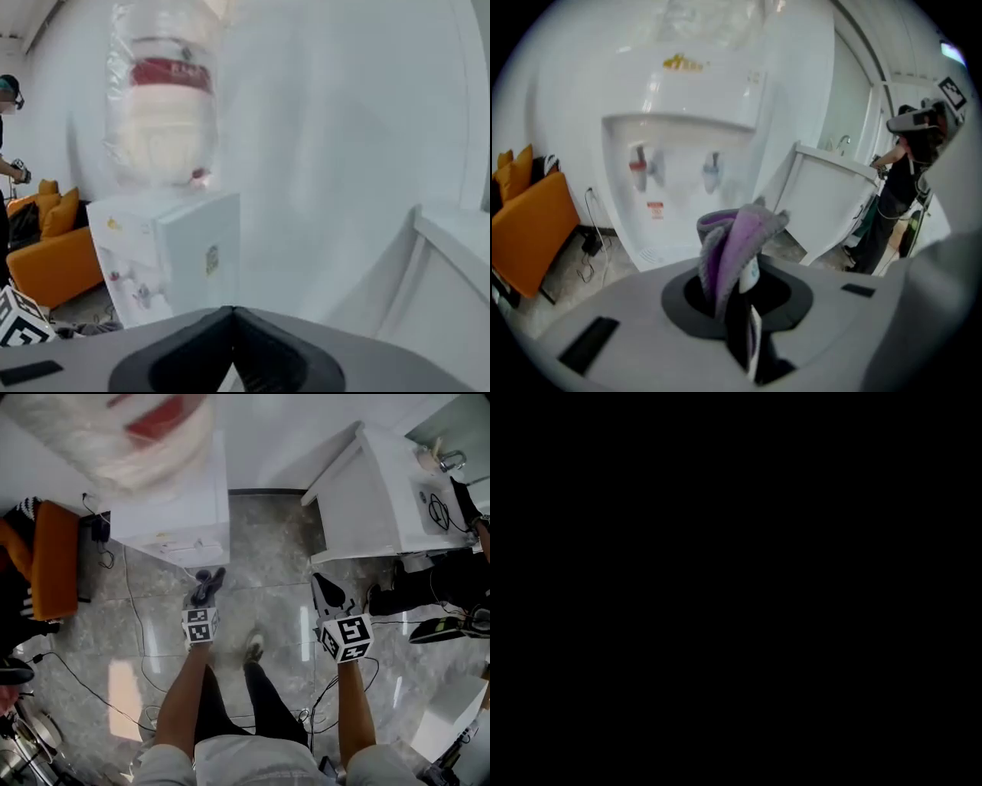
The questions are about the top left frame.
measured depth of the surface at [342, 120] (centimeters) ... 51.8
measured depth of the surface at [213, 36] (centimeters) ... 35.2
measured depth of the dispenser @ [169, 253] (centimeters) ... 29.4
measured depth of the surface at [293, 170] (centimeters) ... 59.8
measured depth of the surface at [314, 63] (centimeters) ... 51.3
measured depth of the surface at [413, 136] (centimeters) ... 44.4
